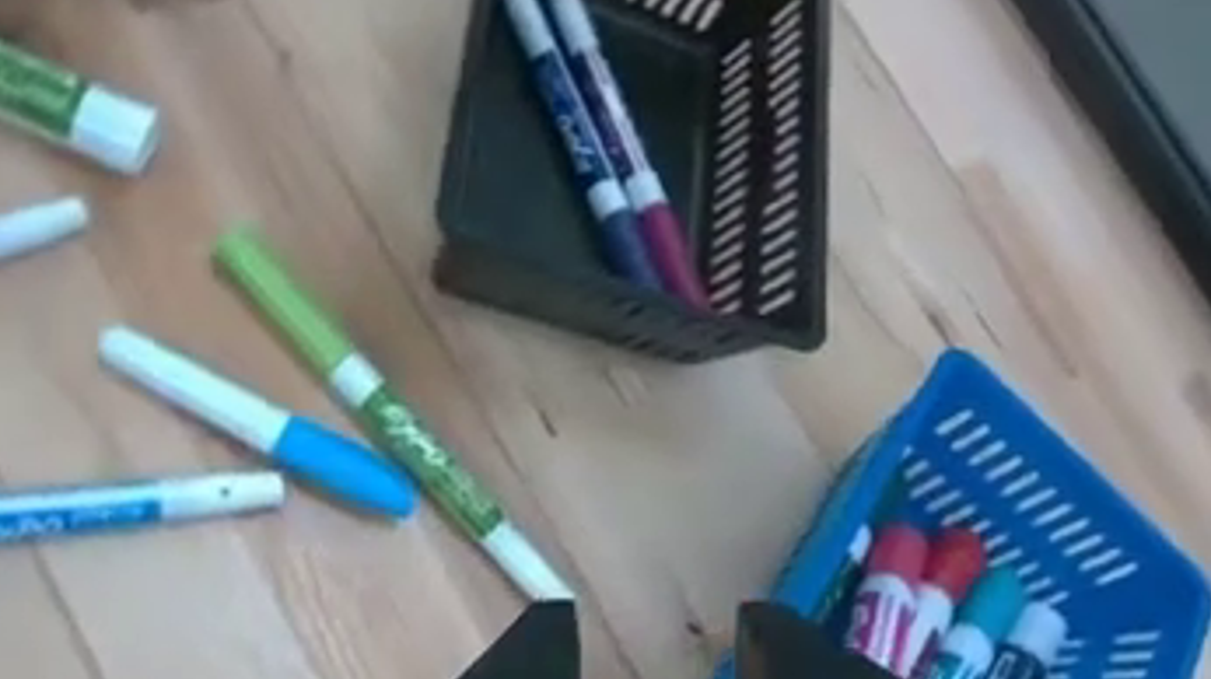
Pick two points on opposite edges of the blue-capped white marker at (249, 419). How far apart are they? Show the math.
Actual span ~ 8.8 cm
Edge pixels: (98, 344), (414, 502)
Span in the image = sqrt((414 - 98)**2 + (502 - 344)**2) = 353 px
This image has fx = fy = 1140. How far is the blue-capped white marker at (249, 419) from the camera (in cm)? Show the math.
Distance from the camera = focal length * actual span / span in the image = 1140 * 8.8 / 353 = 28.4 cm
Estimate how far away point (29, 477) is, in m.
0.271
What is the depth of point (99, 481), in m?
0.277
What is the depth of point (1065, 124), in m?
0.476
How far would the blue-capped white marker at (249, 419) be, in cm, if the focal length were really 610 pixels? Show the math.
Distance from the camera = focal length * actual span / span in the image = 610 * 8.8 / 353 = 15.2 cm
